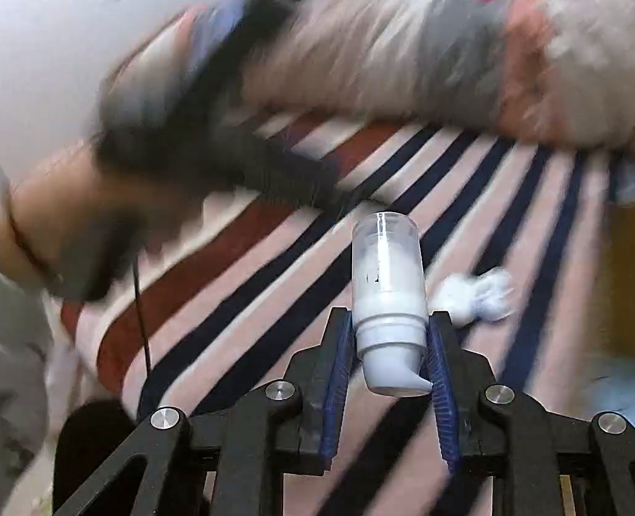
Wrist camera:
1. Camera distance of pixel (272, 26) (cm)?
Its depth is about 14.8 cm.
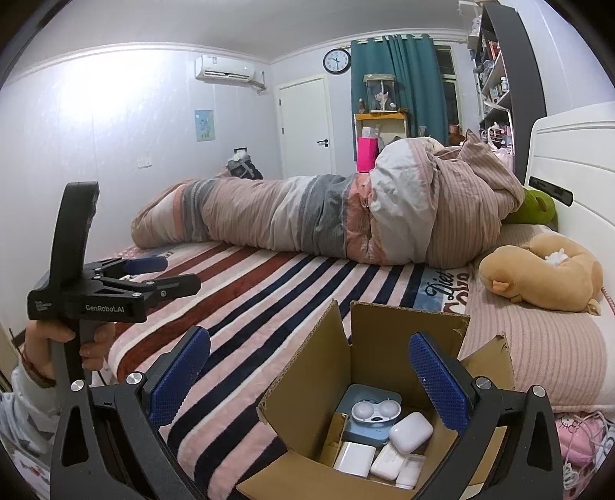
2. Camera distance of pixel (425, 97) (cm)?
Its depth is about 201.2 cm.
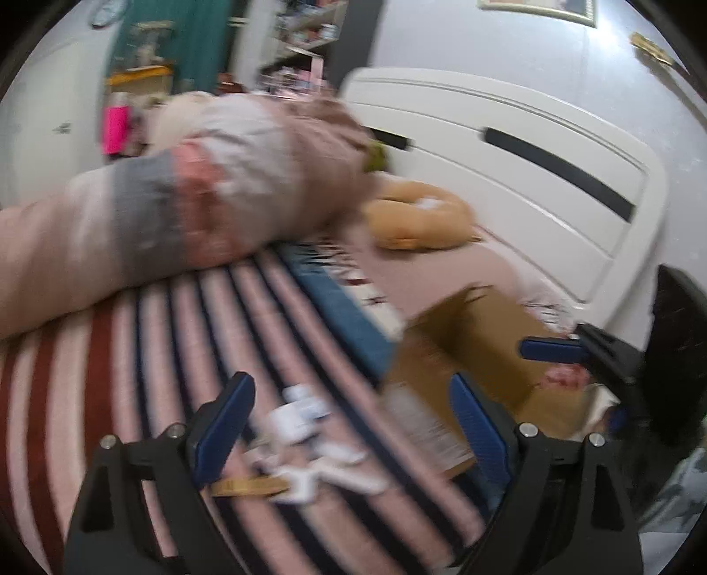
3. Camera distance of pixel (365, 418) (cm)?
Its depth is about 35.3 cm.
